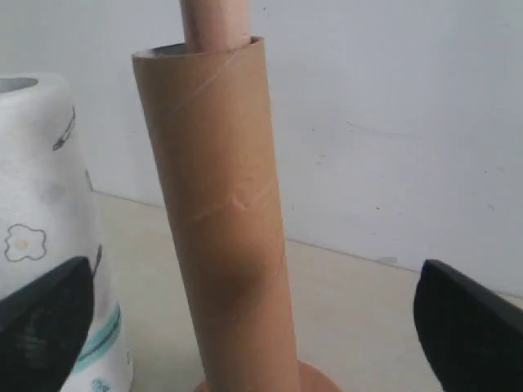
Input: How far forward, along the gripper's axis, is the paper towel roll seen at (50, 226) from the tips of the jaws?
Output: 10.9 centimeters
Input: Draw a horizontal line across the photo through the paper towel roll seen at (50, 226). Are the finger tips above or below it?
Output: below
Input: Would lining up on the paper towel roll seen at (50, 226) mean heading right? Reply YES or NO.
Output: NO
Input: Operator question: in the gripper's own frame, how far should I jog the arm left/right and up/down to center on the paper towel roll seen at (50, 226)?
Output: 11.9 centimeters left / 3.5 centimeters down
